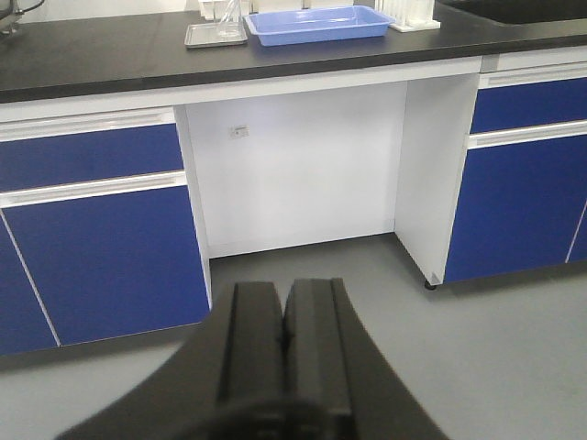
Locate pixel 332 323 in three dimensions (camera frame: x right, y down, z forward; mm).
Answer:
(11, 26, 95)

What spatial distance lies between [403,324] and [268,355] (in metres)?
1.288

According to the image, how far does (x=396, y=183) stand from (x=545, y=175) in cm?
46.6

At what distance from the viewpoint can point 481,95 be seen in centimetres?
100.5

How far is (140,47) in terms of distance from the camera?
1058 millimetres

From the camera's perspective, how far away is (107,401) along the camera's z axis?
111.1 cm

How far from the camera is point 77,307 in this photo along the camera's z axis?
1091mm

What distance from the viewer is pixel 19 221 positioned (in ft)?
3.136

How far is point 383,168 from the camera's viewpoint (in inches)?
58.37

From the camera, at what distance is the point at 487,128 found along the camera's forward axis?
1052 millimetres

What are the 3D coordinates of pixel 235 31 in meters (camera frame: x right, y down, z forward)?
(-0.113, -0.410, 1.089)

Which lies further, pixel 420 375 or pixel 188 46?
pixel 420 375

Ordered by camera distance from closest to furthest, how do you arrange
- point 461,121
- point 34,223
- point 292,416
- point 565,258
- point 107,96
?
point 292,416 < point 107,96 < point 34,223 < point 461,121 < point 565,258

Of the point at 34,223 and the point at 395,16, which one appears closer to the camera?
the point at 34,223

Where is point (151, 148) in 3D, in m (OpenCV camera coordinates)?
(-0.270, -0.109, 0.936)

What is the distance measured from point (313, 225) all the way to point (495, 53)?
2.596 feet

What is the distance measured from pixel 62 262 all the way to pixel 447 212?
95.8 cm

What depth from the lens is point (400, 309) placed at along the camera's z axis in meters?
1.339

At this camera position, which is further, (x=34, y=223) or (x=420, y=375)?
(x=420, y=375)

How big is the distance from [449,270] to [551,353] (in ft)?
1.039

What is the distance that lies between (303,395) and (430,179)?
4.191 ft

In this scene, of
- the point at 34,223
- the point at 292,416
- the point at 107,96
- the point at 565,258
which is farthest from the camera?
the point at 565,258

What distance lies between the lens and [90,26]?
4.298 ft
